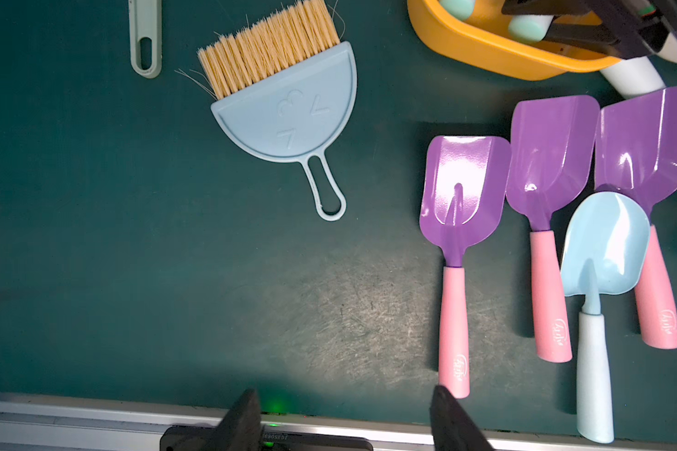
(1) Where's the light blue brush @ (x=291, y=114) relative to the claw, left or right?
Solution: left
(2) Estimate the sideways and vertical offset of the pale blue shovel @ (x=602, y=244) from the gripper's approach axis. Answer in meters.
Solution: right: 0.219 m, down: 0.054 m
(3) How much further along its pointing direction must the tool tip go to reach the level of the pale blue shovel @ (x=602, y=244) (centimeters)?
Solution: 16.0 cm
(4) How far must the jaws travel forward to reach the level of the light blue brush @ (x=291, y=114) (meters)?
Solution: 0.195 m
